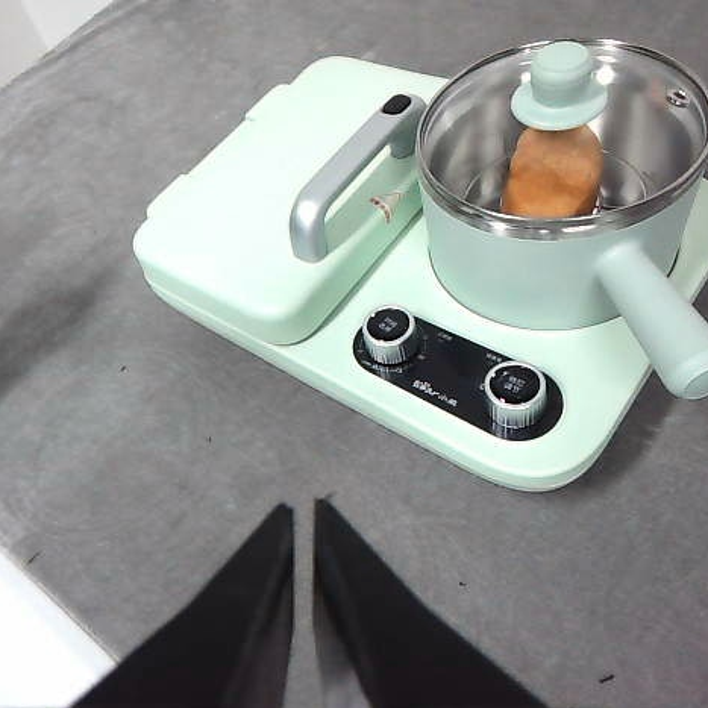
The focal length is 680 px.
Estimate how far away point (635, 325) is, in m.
0.342
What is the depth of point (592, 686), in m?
0.352
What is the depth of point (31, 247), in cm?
67.0
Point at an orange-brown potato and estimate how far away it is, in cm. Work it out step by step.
Position in the image: (555, 166)
Endpoints: (510, 172), (601, 172)
Size in pixels = 601 - 510 = 91 px
Physical size ~ 4.8 cm
Distance = focal length * physical size / size in pixels = 680 * 4.8 / 91 = 35.9 cm
